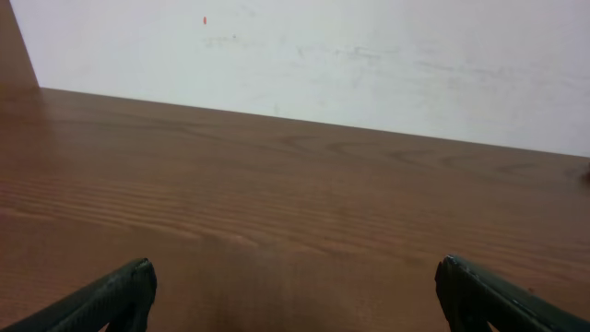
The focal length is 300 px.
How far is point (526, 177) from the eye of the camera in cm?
51.6

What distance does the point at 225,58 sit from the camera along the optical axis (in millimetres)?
556

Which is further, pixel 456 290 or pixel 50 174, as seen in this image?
pixel 50 174

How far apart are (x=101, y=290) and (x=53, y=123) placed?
1.838ft

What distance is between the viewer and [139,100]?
607mm

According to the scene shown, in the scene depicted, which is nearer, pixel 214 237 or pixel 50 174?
pixel 214 237

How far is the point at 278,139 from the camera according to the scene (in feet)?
1.729

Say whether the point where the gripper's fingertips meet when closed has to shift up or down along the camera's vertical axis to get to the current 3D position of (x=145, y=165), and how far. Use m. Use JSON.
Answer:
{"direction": "up", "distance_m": 0.035}

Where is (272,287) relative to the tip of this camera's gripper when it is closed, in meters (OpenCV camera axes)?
(-0.022, 0.078, 0.182)

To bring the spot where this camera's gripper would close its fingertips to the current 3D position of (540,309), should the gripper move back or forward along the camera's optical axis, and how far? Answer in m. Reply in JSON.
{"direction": "back", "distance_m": 0.032}

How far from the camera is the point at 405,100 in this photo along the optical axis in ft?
1.893

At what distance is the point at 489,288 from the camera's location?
0.072 m

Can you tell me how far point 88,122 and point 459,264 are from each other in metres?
0.589

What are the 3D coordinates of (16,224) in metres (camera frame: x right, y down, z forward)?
(-0.290, 0.060, 0.305)

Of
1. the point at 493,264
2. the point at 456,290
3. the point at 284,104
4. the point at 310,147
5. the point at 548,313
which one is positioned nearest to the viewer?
the point at 548,313

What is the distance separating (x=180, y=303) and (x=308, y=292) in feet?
0.369

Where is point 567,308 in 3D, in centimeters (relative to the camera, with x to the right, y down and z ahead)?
(26.8, 14.1, 29.5)

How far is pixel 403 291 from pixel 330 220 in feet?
0.370

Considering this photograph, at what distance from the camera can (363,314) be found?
0.870 ft

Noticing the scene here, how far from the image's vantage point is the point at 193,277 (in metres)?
0.277

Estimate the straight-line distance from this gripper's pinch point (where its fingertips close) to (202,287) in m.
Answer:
0.207

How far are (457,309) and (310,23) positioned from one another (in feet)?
1.714

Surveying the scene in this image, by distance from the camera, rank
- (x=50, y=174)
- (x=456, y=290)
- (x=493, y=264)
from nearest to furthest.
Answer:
(x=456, y=290), (x=493, y=264), (x=50, y=174)

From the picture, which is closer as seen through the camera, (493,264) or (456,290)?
(456,290)

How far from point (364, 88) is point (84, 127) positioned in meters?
0.493

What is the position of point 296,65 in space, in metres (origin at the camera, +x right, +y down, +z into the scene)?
(-0.002, -0.186, 0.555)

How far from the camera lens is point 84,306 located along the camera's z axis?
6.6 centimetres
